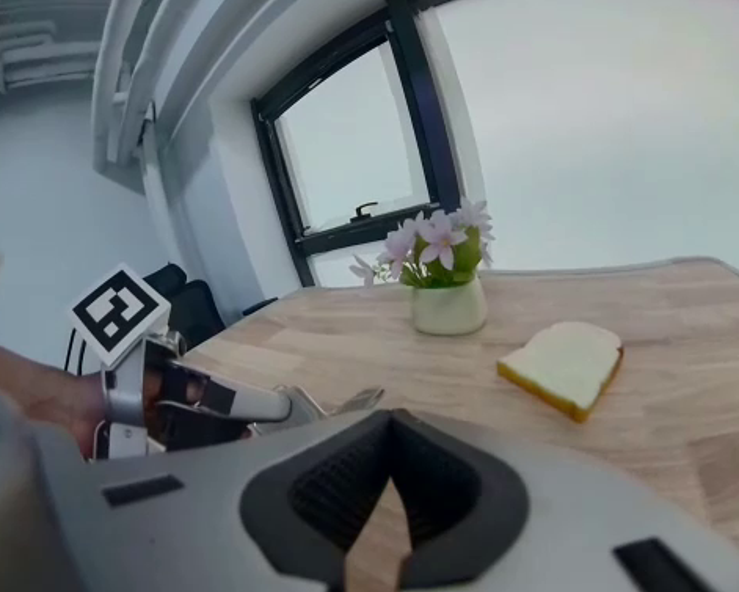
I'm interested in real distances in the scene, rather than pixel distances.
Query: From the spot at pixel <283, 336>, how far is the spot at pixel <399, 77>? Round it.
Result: 40 inches
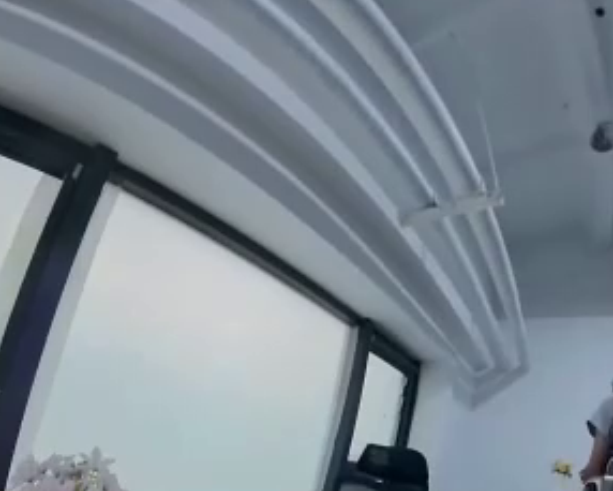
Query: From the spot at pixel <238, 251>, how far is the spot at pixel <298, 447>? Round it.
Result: 41 inches
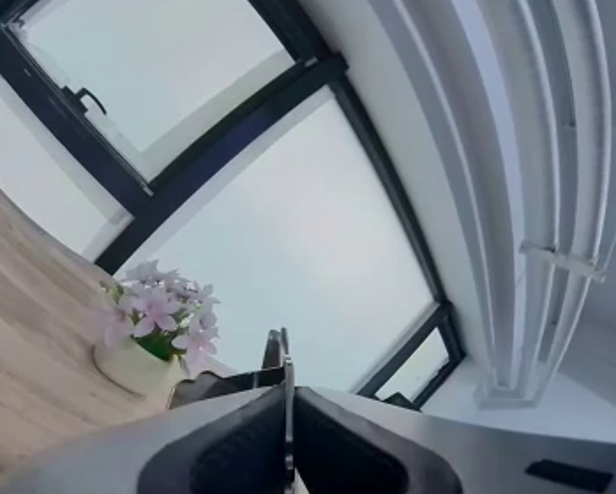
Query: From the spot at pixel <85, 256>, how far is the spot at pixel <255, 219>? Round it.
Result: 25 inches
